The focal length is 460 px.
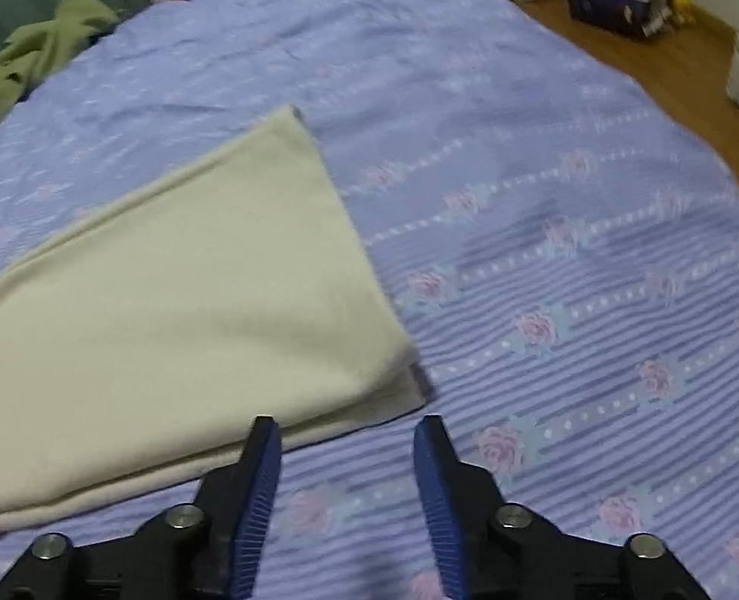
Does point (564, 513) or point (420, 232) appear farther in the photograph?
point (420, 232)

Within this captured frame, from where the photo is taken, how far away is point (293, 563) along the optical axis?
0.17 m

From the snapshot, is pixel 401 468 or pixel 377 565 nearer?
pixel 377 565

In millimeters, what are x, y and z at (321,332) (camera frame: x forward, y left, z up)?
(233, 24, -16)

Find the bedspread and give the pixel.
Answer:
(603, 275)

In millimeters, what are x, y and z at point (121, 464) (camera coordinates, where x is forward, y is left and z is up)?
(211, 131, -88)

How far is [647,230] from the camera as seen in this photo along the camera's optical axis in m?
0.25

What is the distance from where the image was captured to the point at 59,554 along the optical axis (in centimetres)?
5.7

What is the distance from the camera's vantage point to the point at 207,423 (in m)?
0.22

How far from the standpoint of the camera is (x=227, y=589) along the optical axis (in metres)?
0.06

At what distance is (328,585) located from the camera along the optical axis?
16.7cm

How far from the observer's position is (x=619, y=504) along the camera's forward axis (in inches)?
6.39

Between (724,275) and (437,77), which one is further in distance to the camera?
(437,77)

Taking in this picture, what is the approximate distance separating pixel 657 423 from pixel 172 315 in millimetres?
273

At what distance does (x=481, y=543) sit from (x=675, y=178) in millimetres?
309

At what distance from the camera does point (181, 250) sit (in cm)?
30.4

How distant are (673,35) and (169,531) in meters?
2.14

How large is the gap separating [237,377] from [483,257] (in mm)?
148
